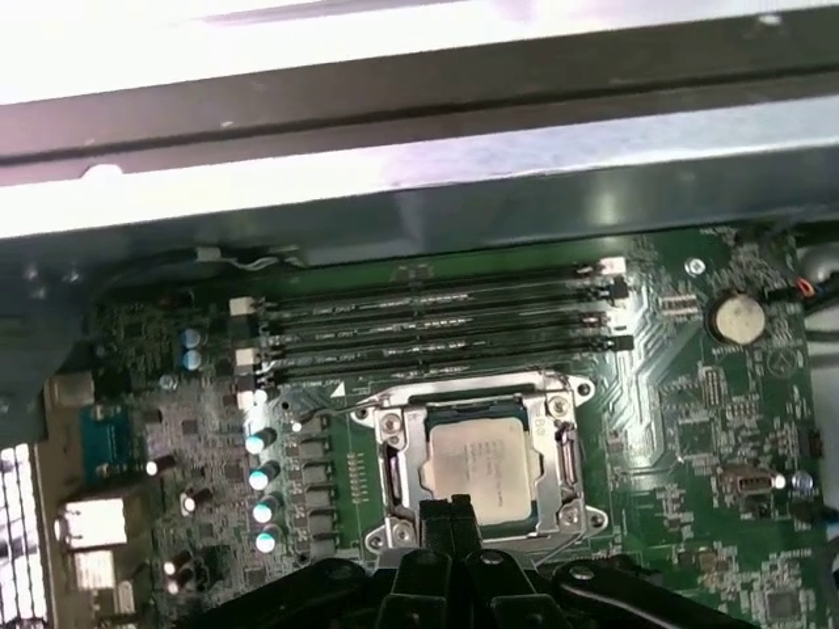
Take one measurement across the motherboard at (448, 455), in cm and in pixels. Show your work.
Physical size ≈ 30.1 cm
Endpoints: (88, 487), (813, 423)
Apparent size = √((813 − 88)² + (487 − 423)²) = 728 px
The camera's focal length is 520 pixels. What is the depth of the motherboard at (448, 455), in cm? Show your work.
Distance from the camera = focal length × physical size ÷ apparent size = 520 × 30.1 ÷ 728 = 21.5 cm
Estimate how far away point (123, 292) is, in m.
0.223
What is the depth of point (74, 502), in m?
0.194
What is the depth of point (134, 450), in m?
0.223
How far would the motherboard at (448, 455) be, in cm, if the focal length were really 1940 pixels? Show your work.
Distance from the camera = focal length × physical size ÷ apparent size = 1940 × 30.1 ÷ 728 = 80.2 cm
